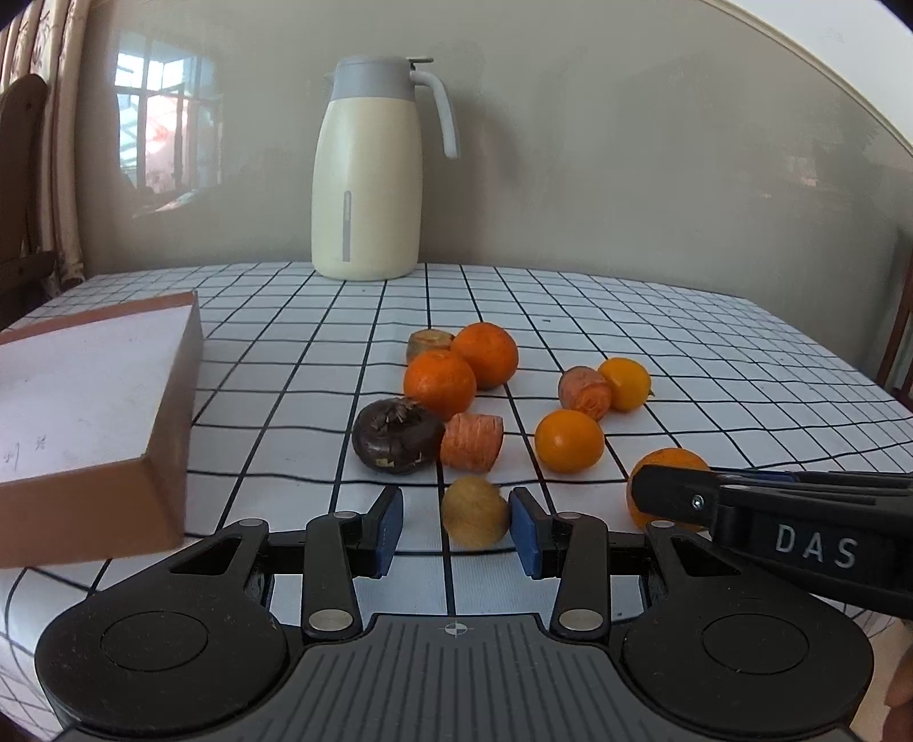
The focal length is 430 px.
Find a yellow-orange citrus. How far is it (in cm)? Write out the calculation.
Pixel: (626, 383)
Edge pixels: (618, 357), (636, 409)
Size in pixels = √((636 − 618)² + (409 − 357)²) = 55 px
True size ≈ 3.4 cm
Depth = focal length × true size / size in pixels = 430 × 3.4 / 55 = 26.6 cm
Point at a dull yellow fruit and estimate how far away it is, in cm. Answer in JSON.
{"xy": [475, 509], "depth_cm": 13.7}
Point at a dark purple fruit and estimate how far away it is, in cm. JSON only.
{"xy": [395, 442], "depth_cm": 18.4}
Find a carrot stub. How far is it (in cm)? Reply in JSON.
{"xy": [473, 440], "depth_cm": 18.7}
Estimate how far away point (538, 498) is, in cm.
18.6
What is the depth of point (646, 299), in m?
0.508
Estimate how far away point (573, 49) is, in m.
0.449
